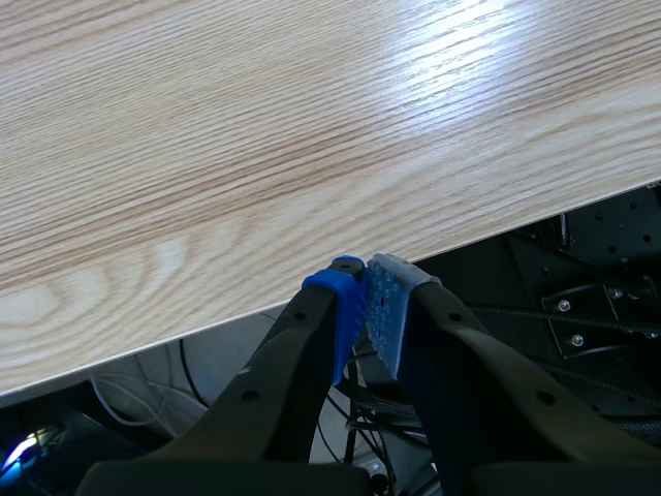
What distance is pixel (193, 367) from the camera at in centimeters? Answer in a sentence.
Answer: The image puts pixel (193, 367) at a depth of 88.1 cm.
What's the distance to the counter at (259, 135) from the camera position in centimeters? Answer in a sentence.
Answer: Judging by eye, the counter at (259, 135) is 14.7 cm from the camera.
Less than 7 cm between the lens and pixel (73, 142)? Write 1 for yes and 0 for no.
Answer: 0
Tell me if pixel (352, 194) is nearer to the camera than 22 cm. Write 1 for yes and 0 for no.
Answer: 1
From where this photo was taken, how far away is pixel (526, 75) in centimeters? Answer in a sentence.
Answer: Judging by eye, pixel (526, 75) is 14.1 cm from the camera.
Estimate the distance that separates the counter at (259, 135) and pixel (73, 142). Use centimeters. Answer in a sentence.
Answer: From the counter at (259, 135) to pixel (73, 142) it is 7.2 cm.
